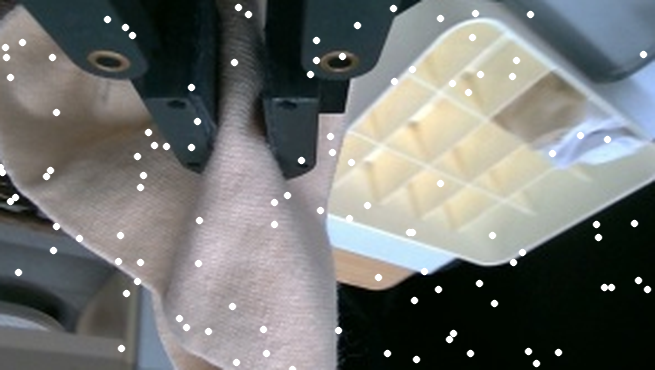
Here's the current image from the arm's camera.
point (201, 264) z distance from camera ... 3.4 inches.
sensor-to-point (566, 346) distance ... 46.0 inches.
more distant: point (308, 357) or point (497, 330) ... Point (497, 330).
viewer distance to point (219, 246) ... 3.4 inches.
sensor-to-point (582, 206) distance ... 19.1 inches.
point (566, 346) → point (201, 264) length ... 50.2 inches.
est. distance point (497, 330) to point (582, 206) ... 36.6 inches.
